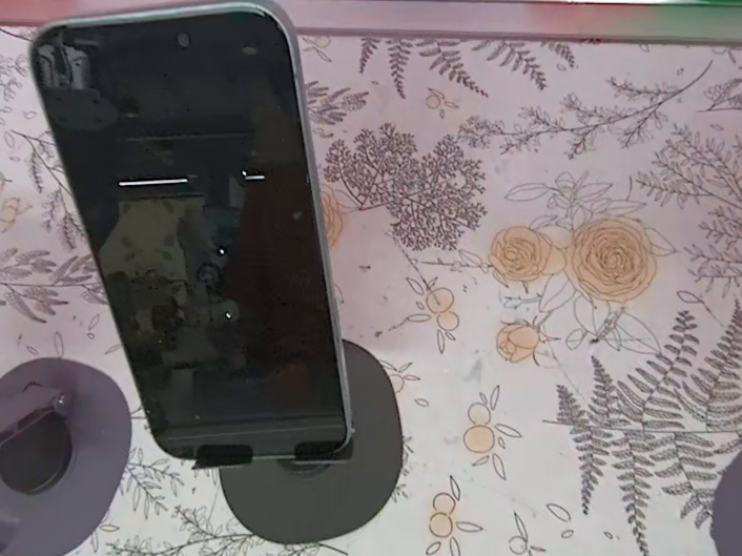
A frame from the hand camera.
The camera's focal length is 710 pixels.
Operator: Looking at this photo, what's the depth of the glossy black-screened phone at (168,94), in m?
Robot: 0.19 m
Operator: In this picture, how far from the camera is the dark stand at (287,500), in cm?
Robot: 30 cm
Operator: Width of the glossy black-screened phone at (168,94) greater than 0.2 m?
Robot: no
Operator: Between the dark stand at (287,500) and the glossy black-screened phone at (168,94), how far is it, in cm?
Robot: 18 cm
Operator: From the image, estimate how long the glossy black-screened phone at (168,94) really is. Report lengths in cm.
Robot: 15 cm
